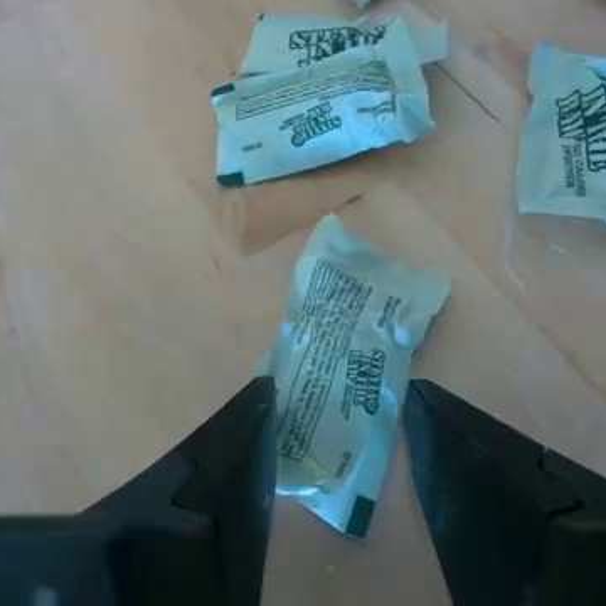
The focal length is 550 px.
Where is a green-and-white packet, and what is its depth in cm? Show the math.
Position in the image: (329, 110)
Edges: (218, 139), (422, 75)
Span in the image = sqrt((422 - 218)^2 + (139 - 75)^2) = 214 px
Real span ≈ 5.4 cm
Depth = focal length * real span / span in the image = 550 * 5.4 / 214 = 13.9 cm
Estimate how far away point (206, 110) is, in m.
0.150
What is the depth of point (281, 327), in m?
0.119
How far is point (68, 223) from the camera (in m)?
0.135
